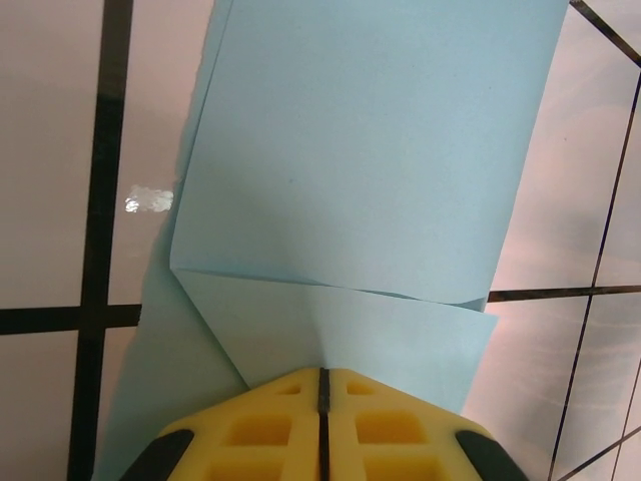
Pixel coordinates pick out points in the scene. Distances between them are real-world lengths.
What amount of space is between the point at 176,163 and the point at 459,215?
0.08 meters

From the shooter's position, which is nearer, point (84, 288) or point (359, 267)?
point (84, 288)

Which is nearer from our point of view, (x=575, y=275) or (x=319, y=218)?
(x=319, y=218)

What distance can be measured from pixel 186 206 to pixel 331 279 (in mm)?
36

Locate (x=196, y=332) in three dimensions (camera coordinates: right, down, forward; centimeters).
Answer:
(-2.3, 1.7, 7.5)

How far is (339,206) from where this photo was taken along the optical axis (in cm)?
8.8

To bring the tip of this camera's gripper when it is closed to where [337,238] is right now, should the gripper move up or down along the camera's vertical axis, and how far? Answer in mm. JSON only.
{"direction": "up", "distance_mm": 35}

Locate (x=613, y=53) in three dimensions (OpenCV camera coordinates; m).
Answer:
(0.114, -0.073, 0.151)

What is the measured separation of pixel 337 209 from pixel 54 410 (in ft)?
0.21

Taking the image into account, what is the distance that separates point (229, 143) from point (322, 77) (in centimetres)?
2.5

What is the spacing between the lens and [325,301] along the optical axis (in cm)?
8.9

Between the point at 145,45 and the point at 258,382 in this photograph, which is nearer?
the point at 145,45

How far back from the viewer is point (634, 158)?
0.18 m

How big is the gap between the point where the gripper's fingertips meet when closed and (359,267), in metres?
0.03

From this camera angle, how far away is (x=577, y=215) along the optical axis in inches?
6.22

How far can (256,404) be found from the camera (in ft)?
0.24

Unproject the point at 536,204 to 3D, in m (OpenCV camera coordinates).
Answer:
(0.076, -0.013, 0.138)

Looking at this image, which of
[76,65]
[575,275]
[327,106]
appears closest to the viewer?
[76,65]

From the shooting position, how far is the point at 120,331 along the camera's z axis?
0.07 meters

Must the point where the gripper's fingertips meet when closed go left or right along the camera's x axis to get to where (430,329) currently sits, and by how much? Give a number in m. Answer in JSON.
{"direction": "right", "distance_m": 0.031}

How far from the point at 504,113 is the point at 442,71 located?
0.03m

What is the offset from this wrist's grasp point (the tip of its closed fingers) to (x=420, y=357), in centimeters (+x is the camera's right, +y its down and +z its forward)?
(2.8, -0.1, 2.1)

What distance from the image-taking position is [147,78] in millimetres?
63

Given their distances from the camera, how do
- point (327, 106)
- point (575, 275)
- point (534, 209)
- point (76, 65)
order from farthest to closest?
1. point (575, 275)
2. point (534, 209)
3. point (327, 106)
4. point (76, 65)

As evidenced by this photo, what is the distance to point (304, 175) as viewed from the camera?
0.271 feet

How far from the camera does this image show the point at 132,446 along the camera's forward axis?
0.07 metres

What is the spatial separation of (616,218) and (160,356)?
0.20m
